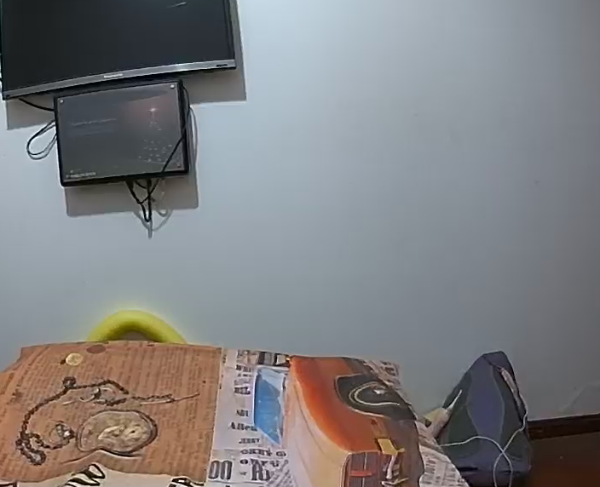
Prompt: How far away from the viewer does the point at x=147, y=224 sit? Use cm. Use a full sentence.
Response: Measured from the camera, the point at x=147, y=224 is 160 centimeters away.

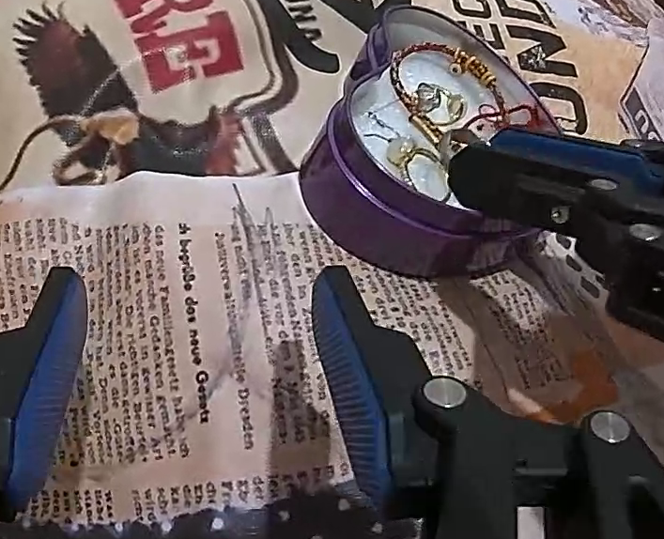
Prompt: How far away from the viewer does the point at x=345, y=295 sit? Use cm. Use a full sentence.
Response: Measured from the camera, the point at x=345, y=295 is 11 centimeters away.

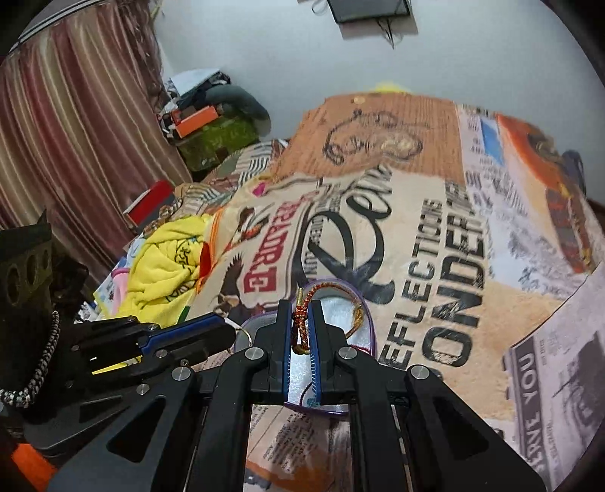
Prompt: How far away from the viewer does the point at x=277, y=118 sit? Use cm. Use a full sentence.
Response: Measured from the camera, the point at x=277, y=118 is 149 centimeters away.

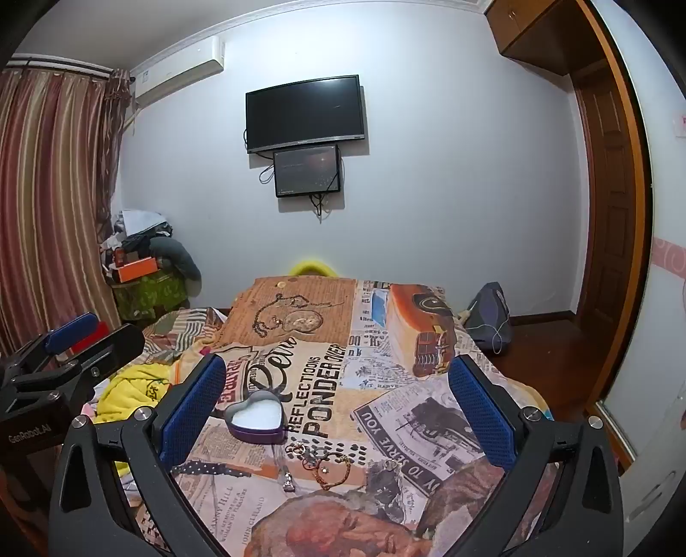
Prompt: How far away from the viewer does the point at x=215, y=123 sit? Use cm. Use a full sentence.
Response: Measured from the camera, the point at x=215, y=123 is 148 centimeters away.

